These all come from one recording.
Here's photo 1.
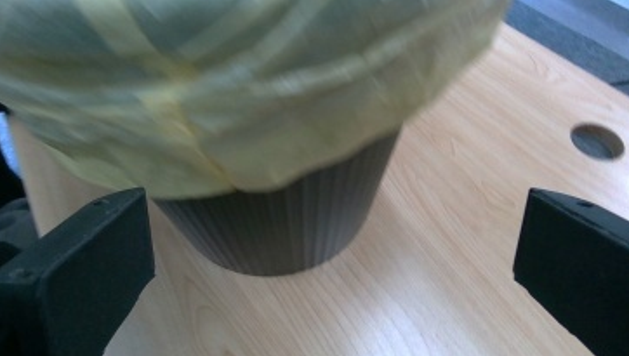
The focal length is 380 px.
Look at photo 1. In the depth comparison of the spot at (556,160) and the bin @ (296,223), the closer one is the bin @ (296,223).
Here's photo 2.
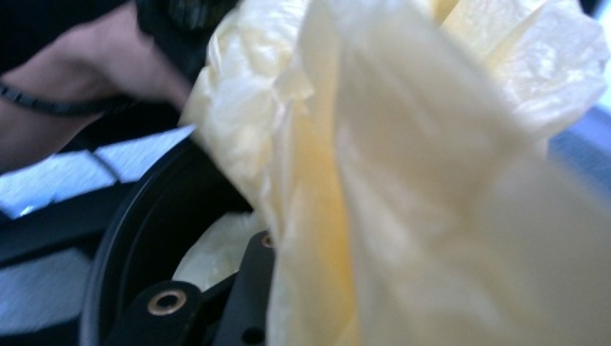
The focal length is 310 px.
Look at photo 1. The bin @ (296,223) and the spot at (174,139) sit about 11.8 cm from each other.
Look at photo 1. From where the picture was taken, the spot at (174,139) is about 13.5 cm away.
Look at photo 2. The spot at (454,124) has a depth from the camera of 16.6 cm.
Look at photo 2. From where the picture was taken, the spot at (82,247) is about 46.5 cm away.
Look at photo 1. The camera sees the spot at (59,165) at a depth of 38.6 cm.
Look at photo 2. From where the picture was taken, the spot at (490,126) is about 16.5 cm away.
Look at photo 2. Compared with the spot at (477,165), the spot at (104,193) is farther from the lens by 33.7 cm.
